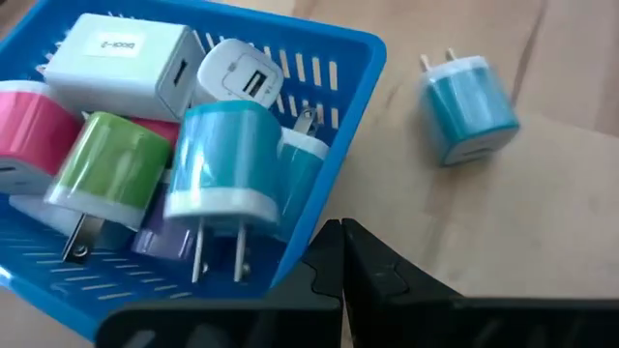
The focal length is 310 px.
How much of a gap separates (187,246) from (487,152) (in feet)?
0.42

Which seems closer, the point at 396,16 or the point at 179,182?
the point at 179,182

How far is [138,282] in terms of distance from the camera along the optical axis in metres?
0.11

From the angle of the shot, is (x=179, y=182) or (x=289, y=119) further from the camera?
(x=289, y=119)

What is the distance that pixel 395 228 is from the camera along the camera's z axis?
5.38 inches

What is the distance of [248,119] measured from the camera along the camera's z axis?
0.309ft

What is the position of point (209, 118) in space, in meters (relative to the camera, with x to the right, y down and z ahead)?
(-0.031, -0.017, 0.093)

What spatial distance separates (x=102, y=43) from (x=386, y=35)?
0.14m

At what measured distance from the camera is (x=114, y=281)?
10.8 cm

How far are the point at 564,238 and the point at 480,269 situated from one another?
0.04 m

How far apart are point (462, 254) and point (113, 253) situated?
0.15 meters

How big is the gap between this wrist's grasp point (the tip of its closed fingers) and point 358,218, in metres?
0.03

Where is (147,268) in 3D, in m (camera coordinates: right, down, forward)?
(-0.069, 0.038, 0.129)

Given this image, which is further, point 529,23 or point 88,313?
point 529,23

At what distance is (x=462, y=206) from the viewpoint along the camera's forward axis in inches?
5.35

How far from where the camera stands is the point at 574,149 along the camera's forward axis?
138 millimetres

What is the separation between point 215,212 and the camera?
85 mm

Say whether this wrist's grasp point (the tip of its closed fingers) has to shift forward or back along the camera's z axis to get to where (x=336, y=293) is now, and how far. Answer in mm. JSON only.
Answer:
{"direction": "back", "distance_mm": 50}

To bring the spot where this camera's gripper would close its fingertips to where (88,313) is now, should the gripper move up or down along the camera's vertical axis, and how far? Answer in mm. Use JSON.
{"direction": "down", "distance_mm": 18}

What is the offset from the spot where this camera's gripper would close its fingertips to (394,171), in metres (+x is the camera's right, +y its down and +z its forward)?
(0.028, -0.021, 0.037)

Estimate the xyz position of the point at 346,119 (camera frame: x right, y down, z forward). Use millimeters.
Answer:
(10, -17, 95)

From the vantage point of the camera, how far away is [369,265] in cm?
7.2

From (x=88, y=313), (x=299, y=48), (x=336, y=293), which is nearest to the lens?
(x=336, y=293)

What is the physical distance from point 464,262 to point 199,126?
0.374 feet

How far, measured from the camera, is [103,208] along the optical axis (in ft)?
0.34

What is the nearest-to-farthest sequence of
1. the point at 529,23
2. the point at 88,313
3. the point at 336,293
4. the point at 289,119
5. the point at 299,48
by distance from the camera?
the point at 336,293, the point at 88,313, the point at 299,48, the point at 289,119, the point at 529,23

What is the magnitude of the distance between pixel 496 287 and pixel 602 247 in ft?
0.15
